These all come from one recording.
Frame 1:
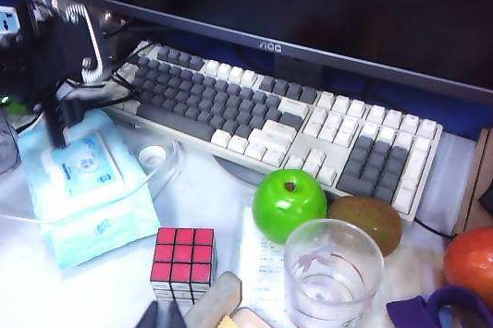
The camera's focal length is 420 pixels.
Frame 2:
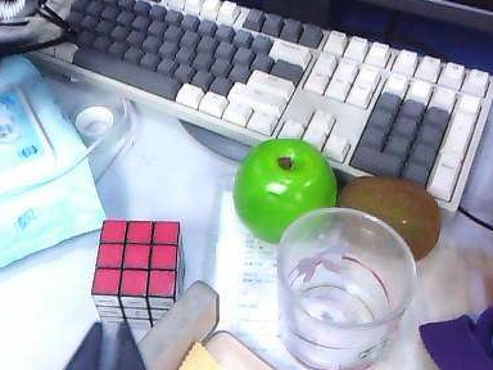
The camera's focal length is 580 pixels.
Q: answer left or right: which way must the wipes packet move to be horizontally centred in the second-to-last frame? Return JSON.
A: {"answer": "right"}
